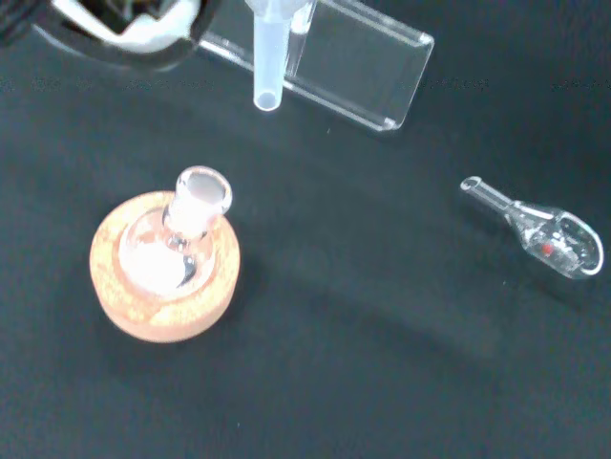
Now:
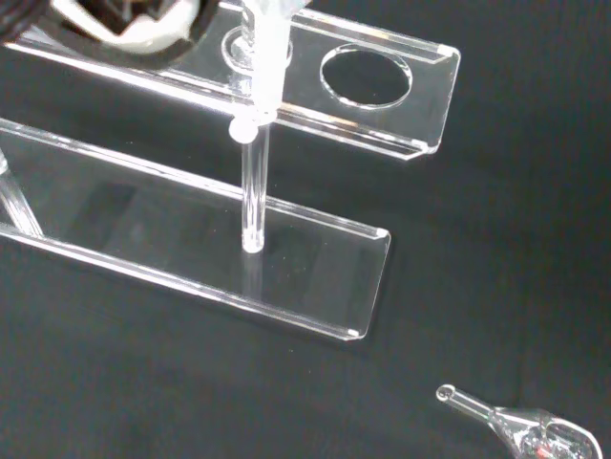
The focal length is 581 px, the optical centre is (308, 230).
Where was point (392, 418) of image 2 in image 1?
[418, 199]
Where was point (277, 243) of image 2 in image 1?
[322, 30]
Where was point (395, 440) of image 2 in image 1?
[419, 217]
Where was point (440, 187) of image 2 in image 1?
[485, 9]
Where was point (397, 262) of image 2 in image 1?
[436, 69]
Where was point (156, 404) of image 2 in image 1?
[198, 150]
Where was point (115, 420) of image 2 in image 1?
[158, 156]
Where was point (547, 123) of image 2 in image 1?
out of view
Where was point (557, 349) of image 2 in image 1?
[574, 167]
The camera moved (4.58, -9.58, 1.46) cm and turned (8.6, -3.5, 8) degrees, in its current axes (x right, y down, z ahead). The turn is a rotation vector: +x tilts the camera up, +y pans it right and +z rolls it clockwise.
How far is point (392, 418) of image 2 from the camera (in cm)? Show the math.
Match in image 1: (418, 199)
Lens distortion: small
Without the rotation = (418, 199) rotated by (-8.6, 3.5, -8) degrees = (456, 269)
Parallax in y = 269 − 418 = -149 px
Pixels from centre = 269 − 230 = 39 px
Depth = (focal length × move down − pixels from centre × move ahead) ÷ parallax = (581 × (-9.58) − 39 × 1.46) ÷ (-149) = (-5565.98 − 56.94) ÷ (-149) = -5622.92 ÷ (-149) = 37.7 cm
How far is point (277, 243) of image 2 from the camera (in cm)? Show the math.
Match in image 1: (322, 30)
Lens distortion: small
Without the rotation = (322, 30) rotated by (-8.6, 3.5, -8) degrees = (335, 120)
Parallax in y = 120 − 243 = -123 px
Pixels from centre = 120 − 230 = -110 px
Depth = (focal length × move down − pixels from centre × move ahead) ÷ parallax = (581 × (-9.58) − (-110) × 1.46) ÷ (-123) = (-5565.98 − (-160.6)) ÷ (-123) = -5405.38 ÷ (-123) = 43.9 cm
